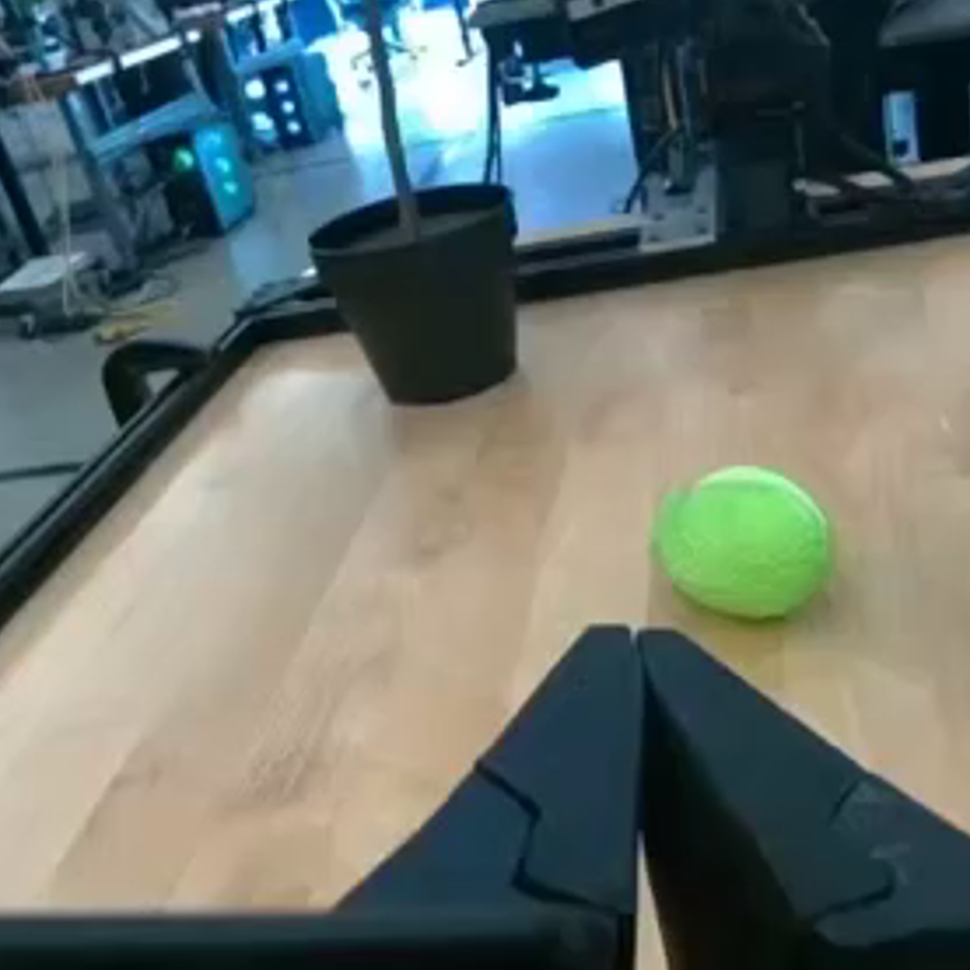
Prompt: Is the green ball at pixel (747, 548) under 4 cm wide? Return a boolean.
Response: False

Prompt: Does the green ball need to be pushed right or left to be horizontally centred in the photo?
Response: Left.

